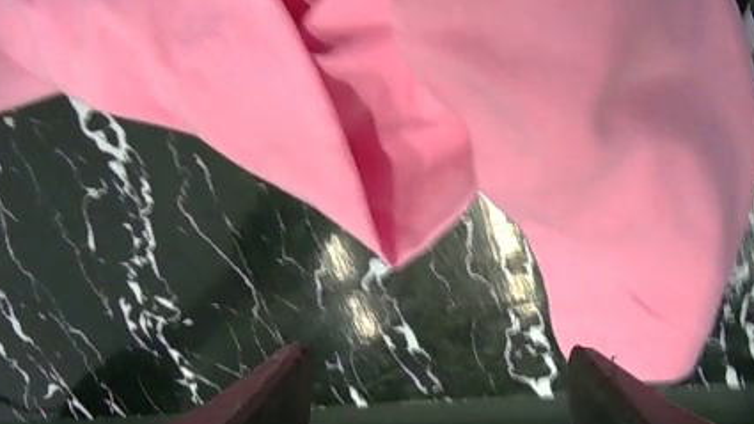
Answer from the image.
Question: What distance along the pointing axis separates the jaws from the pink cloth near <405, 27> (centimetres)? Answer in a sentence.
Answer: The forward offset of the pink cloth near <405, 27> from the gripper's fingertips along the approach axis is 10.2 centimeters.

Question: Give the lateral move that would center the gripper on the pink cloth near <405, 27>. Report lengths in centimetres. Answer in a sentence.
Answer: Seen from the wrist camera, the pink cloth near <405, 27> is offset from the fingertips by 0.9 centimeters to the left.

